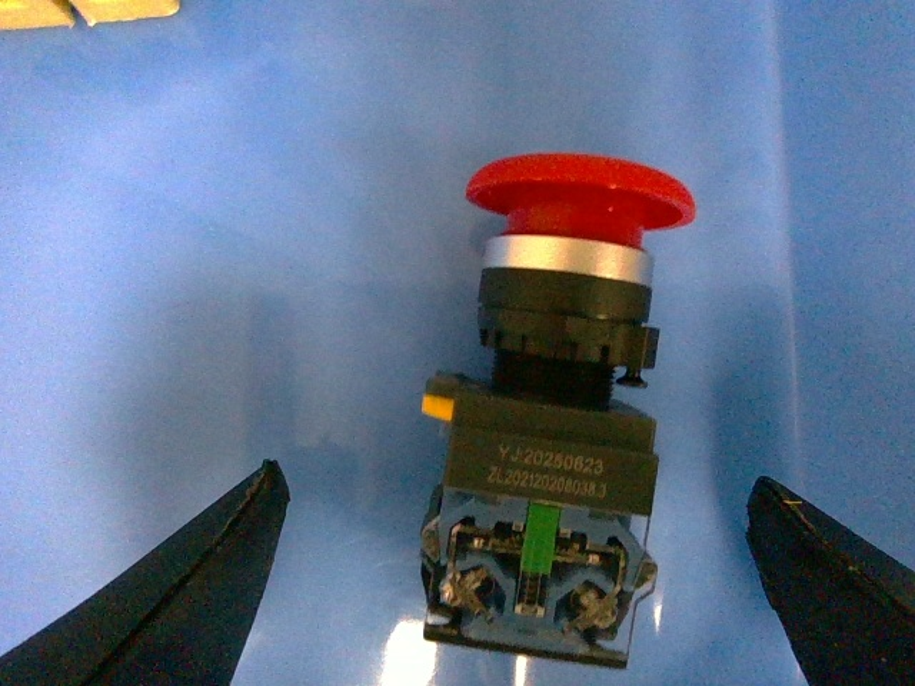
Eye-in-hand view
### State the up/down offset of the button seen at (551, 430) from the gripper's pointing line in the gripper frame. Measure in centimetres.
up by 1.6 cm

### Vertically, in the tool's frame, how far is it from the tool tip's line to the blue tray seen at (216, 286)?
A) down by 2.0 cm
B) up by 2.0 cm
B)

### What's the left-right separation from the fingertips to the button seen at (551, 430), in centimetres?
right by 0.5 cm

### The gripper needs to line up with the blue tray seen at (216, 286); what side-to-side move does that take?
A) left by 6.1 cm
B) right by 6.1 cm
A)

### Along the line the hand is pointing, how far ahead of the fingertips does the blue tray seen at (216, 286) lie?
A) 5.9 cm
B) 3.6 cm
B)

